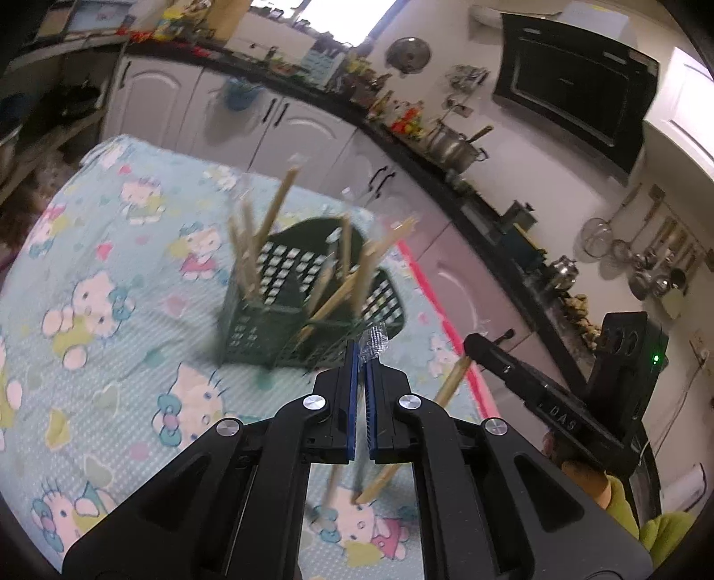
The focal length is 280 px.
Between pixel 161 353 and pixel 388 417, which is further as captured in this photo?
pixel 161 353

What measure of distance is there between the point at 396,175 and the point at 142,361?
983 millimetres

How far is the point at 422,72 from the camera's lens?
1.478 meters

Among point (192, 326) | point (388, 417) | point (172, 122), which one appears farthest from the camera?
point (172, 122)

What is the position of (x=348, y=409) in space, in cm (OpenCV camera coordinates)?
(-0.2, 3.9, 7.9)

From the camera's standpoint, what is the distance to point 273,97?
3.225 ft

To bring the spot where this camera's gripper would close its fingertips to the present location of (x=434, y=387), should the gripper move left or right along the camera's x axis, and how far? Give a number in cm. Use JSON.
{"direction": "right", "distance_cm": 12.6}

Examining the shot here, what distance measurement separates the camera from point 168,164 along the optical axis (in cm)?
41.8

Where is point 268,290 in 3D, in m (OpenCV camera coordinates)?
(-0.098, 0.007, 0.296)

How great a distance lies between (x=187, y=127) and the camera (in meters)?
0.927

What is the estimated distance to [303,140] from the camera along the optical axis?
3.936 feet

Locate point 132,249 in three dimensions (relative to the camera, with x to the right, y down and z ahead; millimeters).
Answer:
(-290, -45, 267)

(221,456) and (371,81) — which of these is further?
(371,81)

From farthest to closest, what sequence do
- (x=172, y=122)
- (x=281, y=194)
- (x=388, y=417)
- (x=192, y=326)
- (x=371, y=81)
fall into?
(x=371, y=81), (x=172, y=122), (x=192, y=326), (x=281, y=194), (x=388, y=417)

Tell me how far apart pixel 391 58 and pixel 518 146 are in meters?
1.044

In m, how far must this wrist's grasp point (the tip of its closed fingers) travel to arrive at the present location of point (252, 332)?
0.139

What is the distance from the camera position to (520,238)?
683 mm

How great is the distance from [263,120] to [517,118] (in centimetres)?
129.8

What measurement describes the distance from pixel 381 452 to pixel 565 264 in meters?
0.933

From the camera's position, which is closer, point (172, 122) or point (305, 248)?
point (305, 248)

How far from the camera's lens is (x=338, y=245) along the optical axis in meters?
0.280

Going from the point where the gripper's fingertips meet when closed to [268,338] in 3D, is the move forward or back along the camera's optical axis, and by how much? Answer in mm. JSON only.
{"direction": "forward", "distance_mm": 116}

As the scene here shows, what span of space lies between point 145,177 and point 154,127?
906 mm

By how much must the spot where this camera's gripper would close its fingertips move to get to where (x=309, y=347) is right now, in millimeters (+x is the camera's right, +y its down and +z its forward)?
(-51, 33, 158)

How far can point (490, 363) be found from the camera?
17.7 cm

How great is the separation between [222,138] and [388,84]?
116.3 centimetres

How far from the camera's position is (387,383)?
91 millimetres
